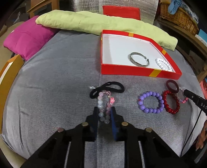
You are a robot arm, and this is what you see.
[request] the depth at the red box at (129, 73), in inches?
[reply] about 6.7 in
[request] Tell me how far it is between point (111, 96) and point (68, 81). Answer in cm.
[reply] about 9.9 cm
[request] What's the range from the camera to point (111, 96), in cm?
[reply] about 14.4 cm
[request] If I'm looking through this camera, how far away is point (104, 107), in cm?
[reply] about 13.3 cm
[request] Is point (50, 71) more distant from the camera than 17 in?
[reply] no
